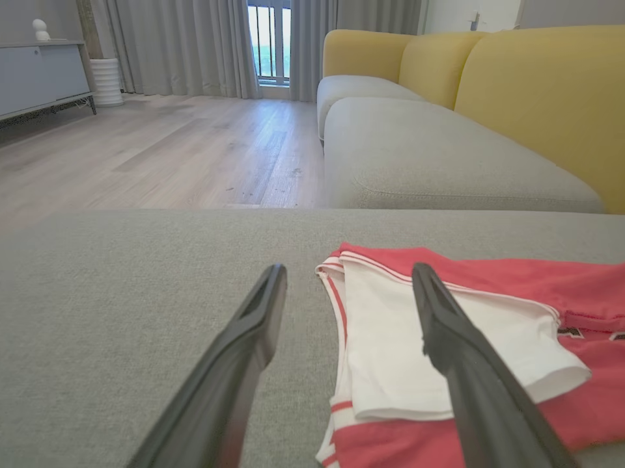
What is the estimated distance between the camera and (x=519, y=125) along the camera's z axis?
0.956 m

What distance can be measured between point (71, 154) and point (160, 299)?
1.920 meters

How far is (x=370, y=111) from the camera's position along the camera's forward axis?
1097mm

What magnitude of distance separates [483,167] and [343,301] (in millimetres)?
540

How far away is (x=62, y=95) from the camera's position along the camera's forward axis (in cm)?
222.7

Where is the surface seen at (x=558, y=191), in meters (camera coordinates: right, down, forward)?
(0.486, -0.086, 0.578)

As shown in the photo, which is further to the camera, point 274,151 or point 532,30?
point 274,151

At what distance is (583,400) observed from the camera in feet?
0.487

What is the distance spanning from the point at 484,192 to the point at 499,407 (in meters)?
0.601

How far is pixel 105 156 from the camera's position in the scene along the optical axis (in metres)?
1.717

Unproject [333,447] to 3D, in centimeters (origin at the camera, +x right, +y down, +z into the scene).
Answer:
(1.0, 11.0, 15.6)

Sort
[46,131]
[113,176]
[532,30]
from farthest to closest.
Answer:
[46,131] > [113,176] > [532,30]

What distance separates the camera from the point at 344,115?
1.124 metres

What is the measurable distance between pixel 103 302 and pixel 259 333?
233 millimetres

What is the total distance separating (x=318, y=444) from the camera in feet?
0.525

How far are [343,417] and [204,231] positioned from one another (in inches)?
10.06

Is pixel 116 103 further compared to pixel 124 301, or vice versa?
pixel 116 103

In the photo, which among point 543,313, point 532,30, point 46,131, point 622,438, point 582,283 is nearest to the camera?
point 622,438

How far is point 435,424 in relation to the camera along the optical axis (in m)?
0.153

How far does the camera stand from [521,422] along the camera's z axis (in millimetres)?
51

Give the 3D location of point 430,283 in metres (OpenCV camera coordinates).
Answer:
(0.035, 0.014, 0.090)

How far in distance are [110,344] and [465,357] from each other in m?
0.232

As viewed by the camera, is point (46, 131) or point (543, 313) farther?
point (46, 131)
